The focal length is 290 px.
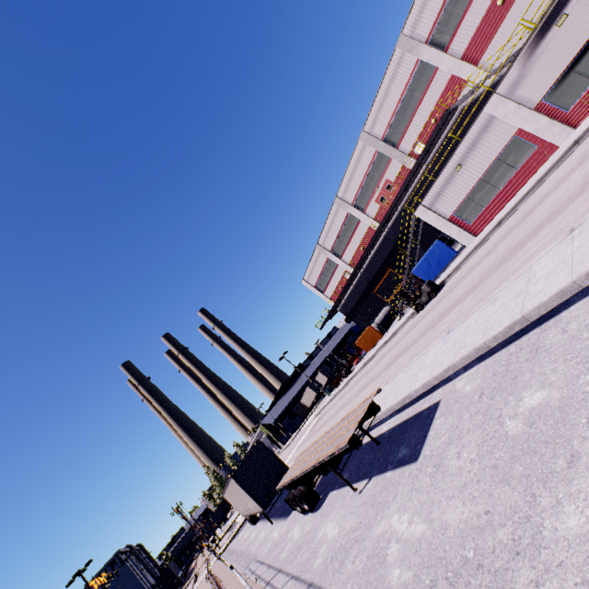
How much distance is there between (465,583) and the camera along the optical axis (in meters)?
3.93

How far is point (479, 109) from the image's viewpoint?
2488cm

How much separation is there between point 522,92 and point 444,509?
22.4 metres

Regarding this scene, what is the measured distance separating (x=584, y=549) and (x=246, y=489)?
1789cm

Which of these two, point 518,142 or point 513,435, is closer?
point 513,435

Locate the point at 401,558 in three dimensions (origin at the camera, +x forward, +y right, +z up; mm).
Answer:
(5305, 1931, -4749)

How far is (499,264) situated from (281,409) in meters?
67.4

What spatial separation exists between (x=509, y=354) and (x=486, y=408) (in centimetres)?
160

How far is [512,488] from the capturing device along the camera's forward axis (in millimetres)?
4434

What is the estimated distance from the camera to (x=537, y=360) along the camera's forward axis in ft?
19.9

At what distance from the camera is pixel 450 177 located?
2172cm

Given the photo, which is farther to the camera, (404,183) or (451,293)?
(404,183)

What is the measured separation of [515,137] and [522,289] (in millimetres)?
16479

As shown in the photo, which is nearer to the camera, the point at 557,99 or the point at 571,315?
the point at 571,315

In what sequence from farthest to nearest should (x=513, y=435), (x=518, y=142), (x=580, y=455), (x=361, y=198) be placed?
(x=361, y=198) > (x=518, y=142) > (x=513, y=435) > (x=580, y=455)

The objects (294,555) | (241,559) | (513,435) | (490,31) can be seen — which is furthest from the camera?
(490,31)

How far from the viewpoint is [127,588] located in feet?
215

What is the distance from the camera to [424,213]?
78.7 feet

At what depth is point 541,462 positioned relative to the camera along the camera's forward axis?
4.29m

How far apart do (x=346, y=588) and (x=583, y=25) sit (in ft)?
82.9

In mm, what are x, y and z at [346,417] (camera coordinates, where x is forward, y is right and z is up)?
(11039, 1949, -4605)

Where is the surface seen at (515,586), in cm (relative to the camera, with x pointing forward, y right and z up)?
(334, 251, -332)

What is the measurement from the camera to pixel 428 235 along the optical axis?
108 feet
